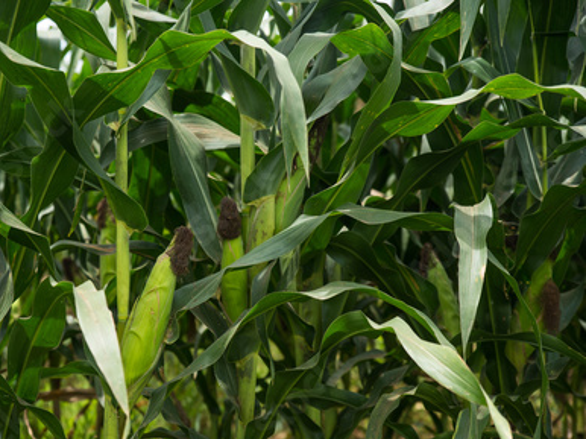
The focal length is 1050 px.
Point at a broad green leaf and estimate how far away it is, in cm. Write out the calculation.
Location: (190, 178)
Edge pixels: (163, 90), (216, 260)
Size in the image = √((216 − 163)² + (260 − 90)²) = 178 px
Physical size ≈ 27.2 cm
Depth = focal length × physical size ÷ size in the image = 1050 × 27.2 ÷ 178 = 160.4 cm
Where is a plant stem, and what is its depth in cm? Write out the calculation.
Location: (125, 189)
Edge pixels: (119, 18), (122, 328)
Size in the image = √((122 − 119)² + (328 − 18)²) = 310 px
Physical size ≈ 46.7 cm
Depth = focal length × physical size ÷ size in the image = 1050 × 46.7 ÷ 310 = 158.2 cm
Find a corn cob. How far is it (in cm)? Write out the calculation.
Location: (154, 313)
Edge pixels: (131, 401), (182, 228)
Size in the image = √((182 − 131)² + (401 − 228)²) = 180 px
Physical size ≈ 25.9 cm
Depth = focal length × physical size ÷ size in the image = 1050 × 25.9 ÷ 180 = 151.1 cm
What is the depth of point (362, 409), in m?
1.736
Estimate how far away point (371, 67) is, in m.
1.538
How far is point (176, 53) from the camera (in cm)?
139.4
